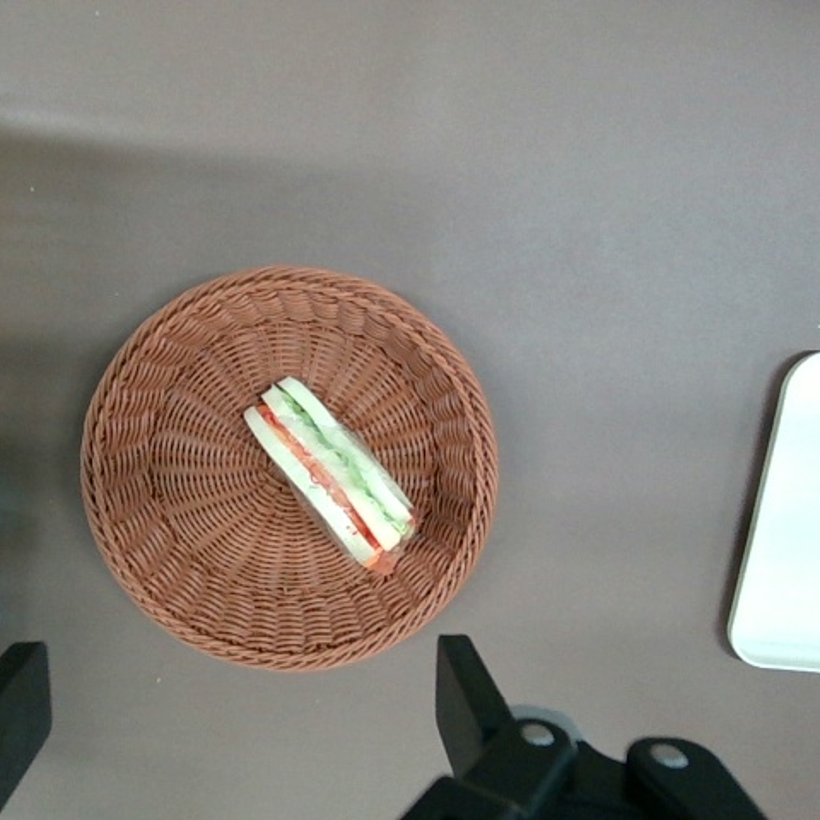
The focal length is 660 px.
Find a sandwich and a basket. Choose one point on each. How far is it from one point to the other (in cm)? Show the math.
Sandwich: pixel (330, 472), depth ~ 42.5 cm
Basket: pixel (183, 513), depth ~ 51.4 cm
Gap in the image plane ~ 12.2 cm
Depth gap = 51.4 - 42.5 = 8.9 cm
Distance = sqrt(gap in the image plane**2 + depth gap**2) = sqrt(12.2**2 + 8.9**2) = 15.1 cm
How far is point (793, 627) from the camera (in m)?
0.554
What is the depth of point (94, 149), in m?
0.480
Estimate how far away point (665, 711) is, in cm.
56.7
